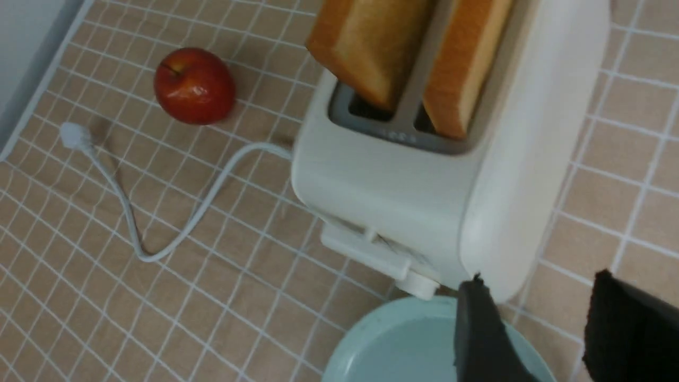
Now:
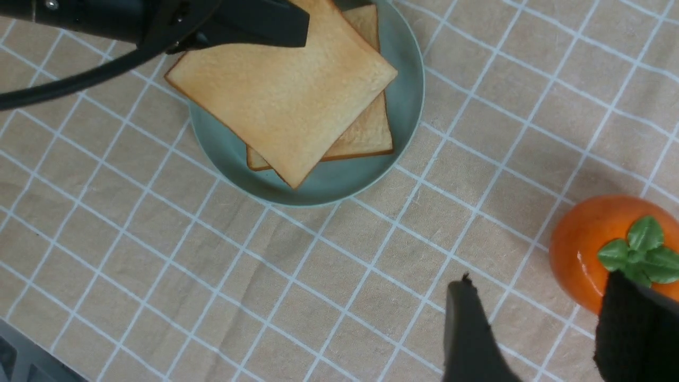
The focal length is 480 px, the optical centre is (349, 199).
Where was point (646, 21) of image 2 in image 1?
out of view
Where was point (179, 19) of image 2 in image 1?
moved
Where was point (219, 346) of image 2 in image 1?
out of view
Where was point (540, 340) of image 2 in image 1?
out of view
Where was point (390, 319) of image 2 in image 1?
out of view
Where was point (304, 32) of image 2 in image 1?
moved
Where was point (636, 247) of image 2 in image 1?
out of view
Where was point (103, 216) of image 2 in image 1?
out of view
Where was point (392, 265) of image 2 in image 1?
out of view
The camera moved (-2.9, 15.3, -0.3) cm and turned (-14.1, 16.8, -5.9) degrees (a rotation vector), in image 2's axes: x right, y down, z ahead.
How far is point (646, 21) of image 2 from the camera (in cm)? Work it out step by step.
In image 1: out of view, so can't triangulate
Depth: about 37.5 cm
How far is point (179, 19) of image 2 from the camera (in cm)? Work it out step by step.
In image 1: it moved, so can't triangulate
Depth: about 23.2 cm
